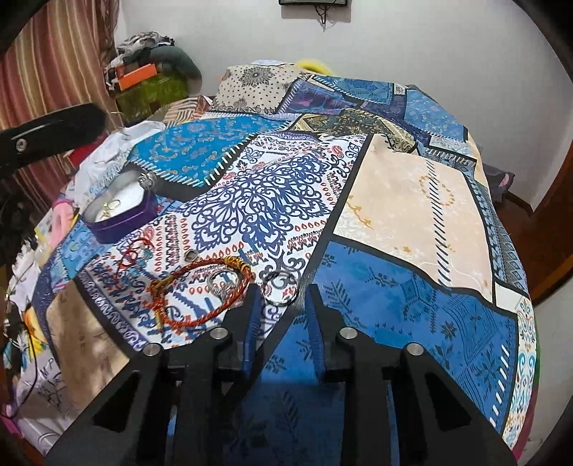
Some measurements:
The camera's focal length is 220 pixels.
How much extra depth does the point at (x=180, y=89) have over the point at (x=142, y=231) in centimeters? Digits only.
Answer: 117.4
